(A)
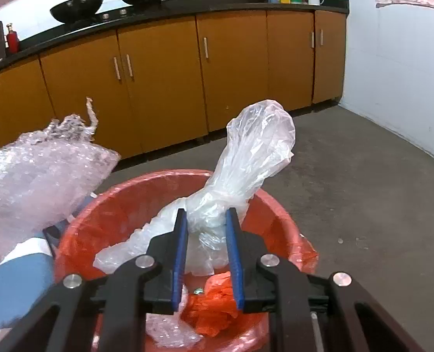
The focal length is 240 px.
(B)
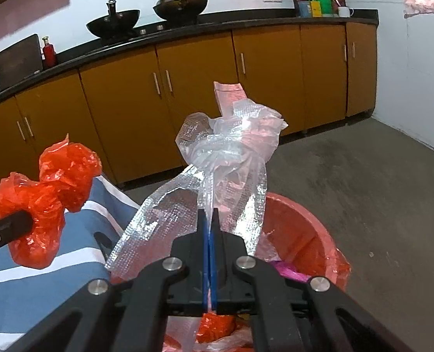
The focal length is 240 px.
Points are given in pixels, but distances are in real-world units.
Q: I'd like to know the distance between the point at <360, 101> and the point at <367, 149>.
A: 16.8 inches
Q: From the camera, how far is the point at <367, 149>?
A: 48.1 inches
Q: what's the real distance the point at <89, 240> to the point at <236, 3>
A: 67.0 inches
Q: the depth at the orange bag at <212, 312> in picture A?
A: 12.0 inches
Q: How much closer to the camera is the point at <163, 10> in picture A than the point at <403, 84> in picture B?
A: 11.9 inches
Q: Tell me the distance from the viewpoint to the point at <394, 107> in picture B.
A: 51.4 inches
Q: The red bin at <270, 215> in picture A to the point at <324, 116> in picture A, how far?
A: 57.8 inches
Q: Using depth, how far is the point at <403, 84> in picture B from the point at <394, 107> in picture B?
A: 8.0 inches
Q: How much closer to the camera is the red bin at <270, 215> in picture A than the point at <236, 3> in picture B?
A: 42.3 inches
